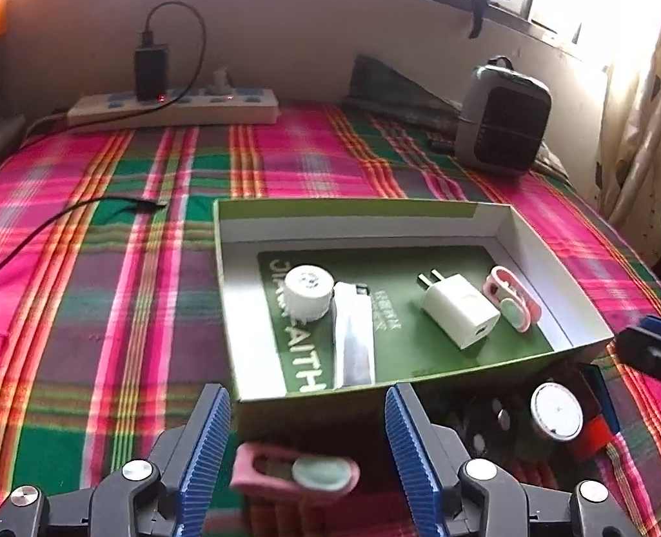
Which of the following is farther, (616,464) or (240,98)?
(240,98)

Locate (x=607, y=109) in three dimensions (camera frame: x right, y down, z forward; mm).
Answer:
(481, -280, 526)

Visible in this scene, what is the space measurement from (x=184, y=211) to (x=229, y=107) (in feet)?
0.659

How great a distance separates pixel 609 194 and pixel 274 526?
27.77 inches

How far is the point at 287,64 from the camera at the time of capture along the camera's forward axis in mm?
511

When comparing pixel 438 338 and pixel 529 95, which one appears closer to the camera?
pixel 438 338

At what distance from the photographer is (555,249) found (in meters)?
0.356

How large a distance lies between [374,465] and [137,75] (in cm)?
45.8

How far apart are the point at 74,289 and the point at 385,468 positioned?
208mm

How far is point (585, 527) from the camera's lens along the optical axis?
5.3cm

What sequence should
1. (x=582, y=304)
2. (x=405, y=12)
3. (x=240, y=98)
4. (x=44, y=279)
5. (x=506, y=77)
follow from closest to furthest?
(x=44, y=279) < (x=582, y=304) < (x=506, y=77) < (x=240, y=98) < (x=405, y=12)

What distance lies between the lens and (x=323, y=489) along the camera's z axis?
13.5cm

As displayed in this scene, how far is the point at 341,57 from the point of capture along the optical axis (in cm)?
51.9

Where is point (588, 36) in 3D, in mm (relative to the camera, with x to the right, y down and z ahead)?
(502, -451, 549)

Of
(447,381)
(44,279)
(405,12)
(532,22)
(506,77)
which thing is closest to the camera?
(447,381)

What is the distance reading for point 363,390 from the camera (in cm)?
15.5

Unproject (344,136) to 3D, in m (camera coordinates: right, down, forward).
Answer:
(0.018, -0.159, 0.463)

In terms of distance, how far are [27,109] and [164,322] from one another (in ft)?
1.625

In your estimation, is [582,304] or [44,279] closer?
[44,279]

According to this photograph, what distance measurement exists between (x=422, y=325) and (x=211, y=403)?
6.49 inches

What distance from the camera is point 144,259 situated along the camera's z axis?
24.2 cm

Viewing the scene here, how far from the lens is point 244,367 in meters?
0.193

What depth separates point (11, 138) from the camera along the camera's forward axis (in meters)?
0.373
